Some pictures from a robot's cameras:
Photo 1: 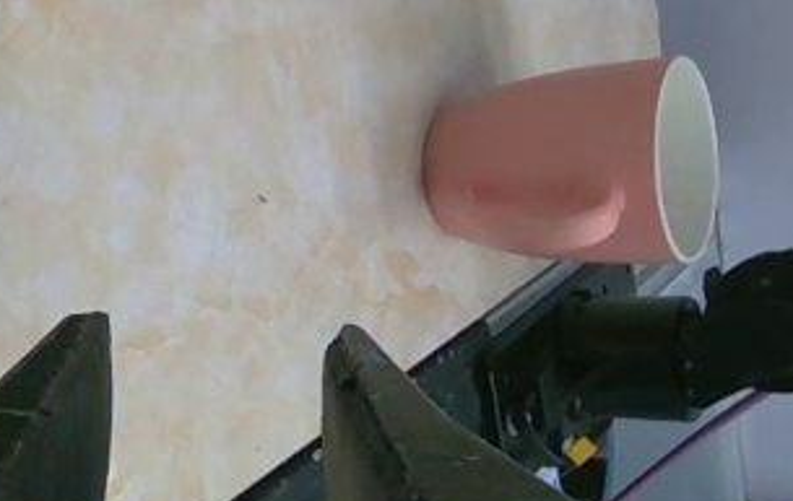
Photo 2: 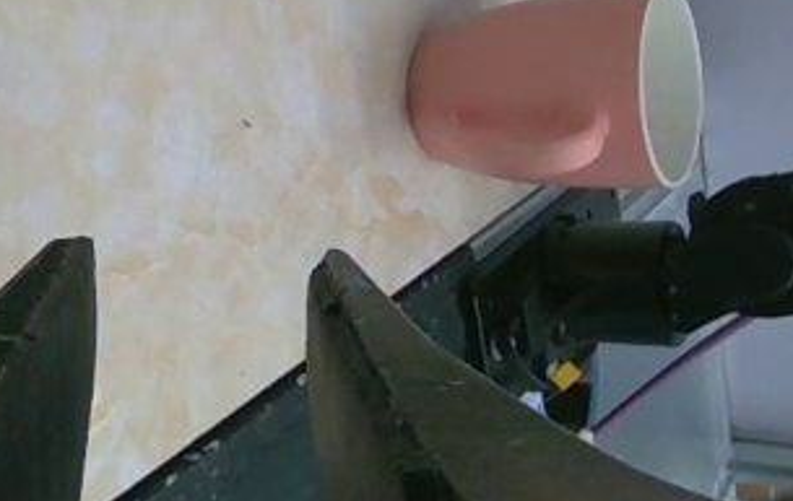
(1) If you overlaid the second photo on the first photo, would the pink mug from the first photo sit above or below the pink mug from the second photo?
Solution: below
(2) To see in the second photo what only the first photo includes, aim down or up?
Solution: up
